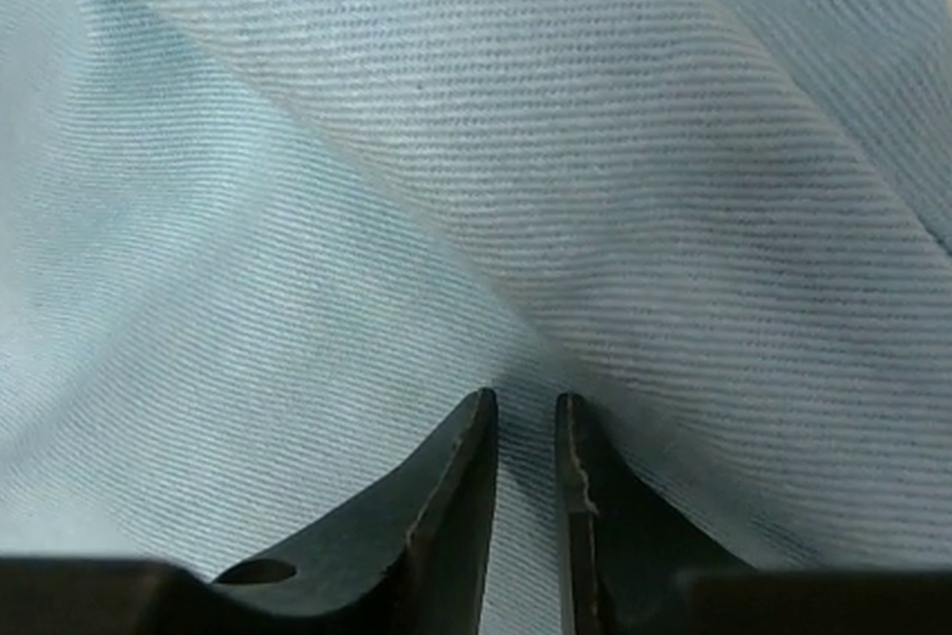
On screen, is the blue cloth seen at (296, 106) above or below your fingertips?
above

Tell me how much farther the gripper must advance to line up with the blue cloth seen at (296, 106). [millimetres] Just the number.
27

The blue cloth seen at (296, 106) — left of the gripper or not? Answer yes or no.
yes

